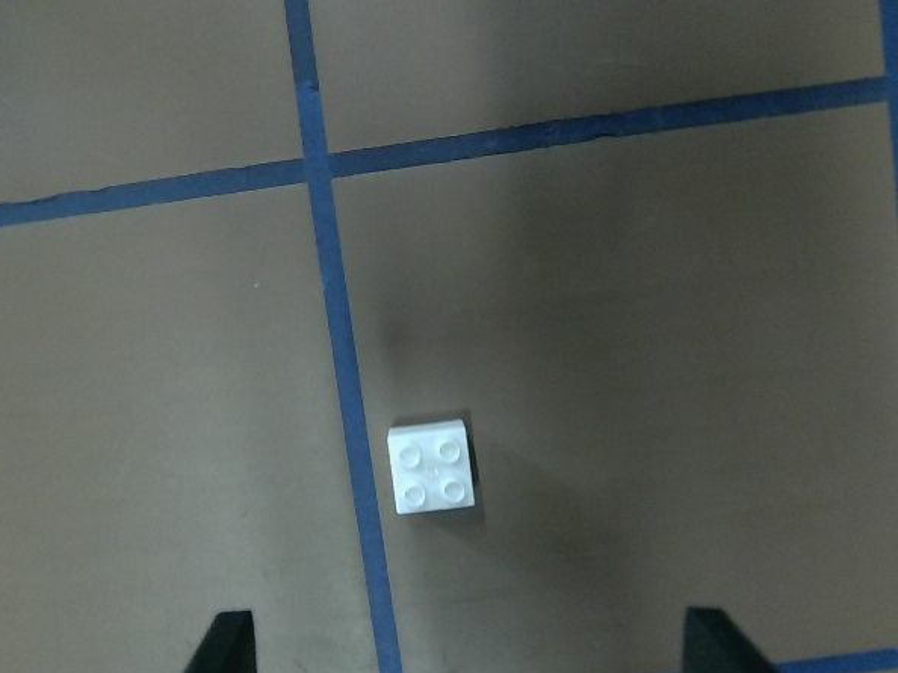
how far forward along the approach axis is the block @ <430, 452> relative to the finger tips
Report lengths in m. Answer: 0.129
